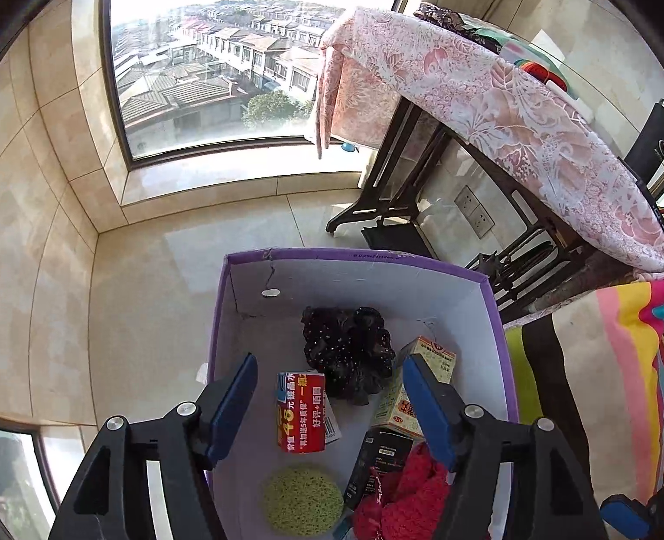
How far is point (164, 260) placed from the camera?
750mm

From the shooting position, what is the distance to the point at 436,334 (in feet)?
1.014

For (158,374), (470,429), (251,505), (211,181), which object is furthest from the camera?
(211,181)

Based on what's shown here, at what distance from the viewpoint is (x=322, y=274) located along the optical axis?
22.8 centimetres

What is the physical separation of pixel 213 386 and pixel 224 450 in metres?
0.023

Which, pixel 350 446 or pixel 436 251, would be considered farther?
pixel 436 251

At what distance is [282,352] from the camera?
260 mm

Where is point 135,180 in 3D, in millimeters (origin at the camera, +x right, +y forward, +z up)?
(-742, 771, 353)

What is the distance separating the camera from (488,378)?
21.3 centimetres

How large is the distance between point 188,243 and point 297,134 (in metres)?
0.662

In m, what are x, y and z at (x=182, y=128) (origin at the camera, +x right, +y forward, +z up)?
(-0.583, 0.825, 0.569)

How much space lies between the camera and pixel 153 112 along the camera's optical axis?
0.701 m

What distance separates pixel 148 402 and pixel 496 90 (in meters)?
0.955

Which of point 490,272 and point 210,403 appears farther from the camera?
point 490,272

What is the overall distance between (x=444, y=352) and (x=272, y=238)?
2.404ft

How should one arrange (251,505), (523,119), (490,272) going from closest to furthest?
(251,505) → (523,119) → (490,272)

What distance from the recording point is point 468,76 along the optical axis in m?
0.269

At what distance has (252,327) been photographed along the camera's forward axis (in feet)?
0.875

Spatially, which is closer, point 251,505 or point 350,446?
point 251,505

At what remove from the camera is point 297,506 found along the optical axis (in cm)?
17.4

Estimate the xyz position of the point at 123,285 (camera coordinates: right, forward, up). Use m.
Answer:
(-0.669, 0.666, -0.038)

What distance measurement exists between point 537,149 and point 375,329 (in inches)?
11.33

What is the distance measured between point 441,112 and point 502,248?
559mm
